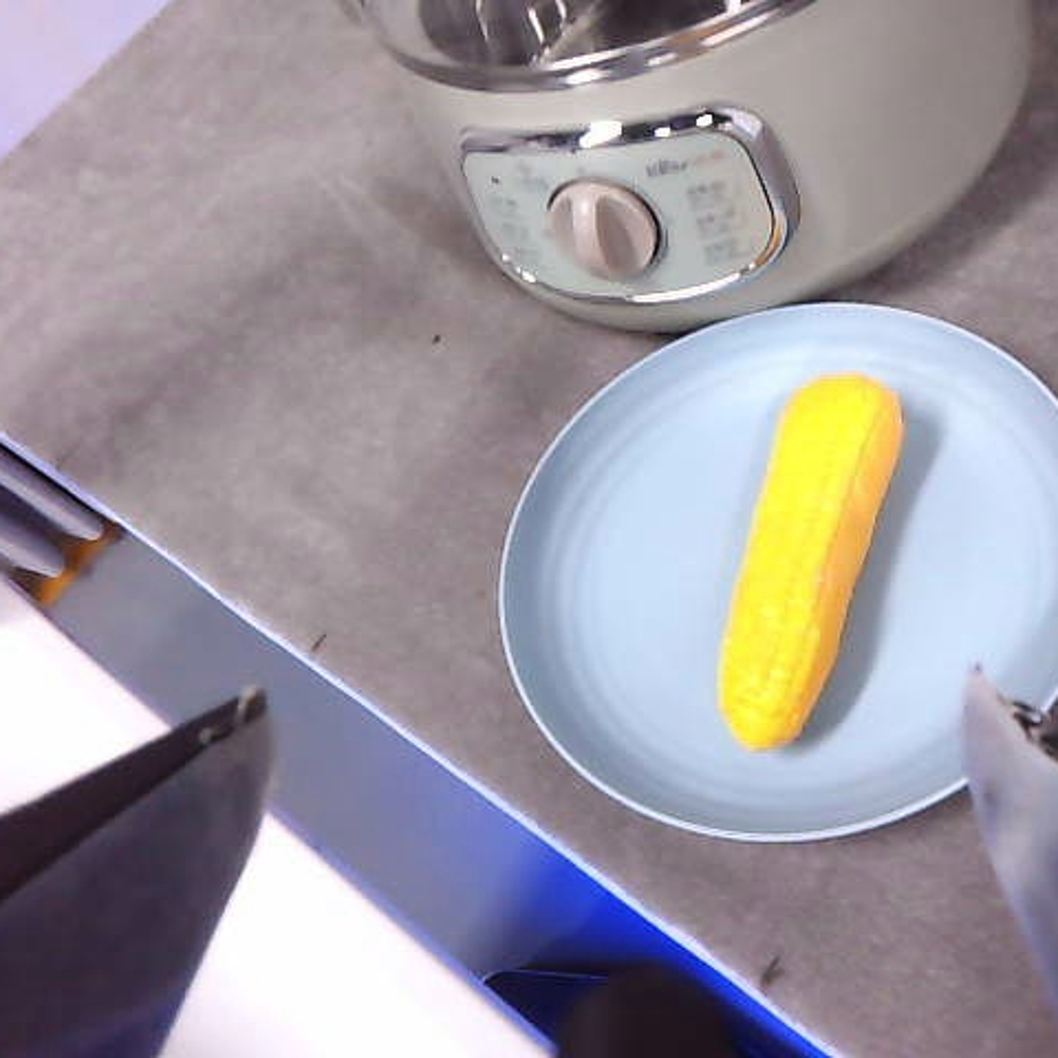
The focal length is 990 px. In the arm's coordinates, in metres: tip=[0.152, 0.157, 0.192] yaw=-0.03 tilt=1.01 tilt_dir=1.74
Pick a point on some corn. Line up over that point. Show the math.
Corn: at (836, 450)
Where the gripper would land: (815, 986)
Gap right in the image ≈ 0.028 m
Gap up in the image ≈ 0.151 m
Image right, in the arm's axes = (cos(yaw), sin(yaw)) = (cos(-0.03), sin(-0.03)) = (1.000, -0.030)
Image up, in the arm's axes = (-sin(yaw), cos(yaw)) = (0.030, 1.000)
Move = gap right × image right + gap up × image up = 0.028 × (1.000, -0.030) + 0.151 × (0.030, 1.000) = (0.033, 0.150) m
New position = tip + move = (0.152, 0.157) + (0.033, 0.150) = (0.185, 0.307) m
Distance to move = √(0.033² + 0.150²) = 0.154 m
Lined up before the move (within 0.02 m)? 0.154 ≥ 0.02, so no
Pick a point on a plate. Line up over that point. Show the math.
Plate: at (988, 560)
Where the gripper would land: (815, 986)
Gap right in the image ≈ 0.070 m
Gap up in the image ≈ 0.123 m
Image right, in the arm's axes = (cos(yaw), sin(yaw)) = (cos(-0.03), sin(-0.03)) = (1.000, -0.030)
Image up, in the arm's axes = (-sin(yaw), cos(yaw)) = (0.030, 1.000)
Move = gap right × image right + gap up × image up = 0.070 × (1.000, -0.030) + 0.123 × (0.030, 1.000) = (0.074, 0.121) m
New position = tip + move = (0.152, 0.157) + (0.074, 0.121) = (0.226, 0.278) m
Distance to move = √(0.074² + 0.121²) = 0.142 m
Lined up before the move (within 0.02 m)? 0.142 ≥ 0.02, so no
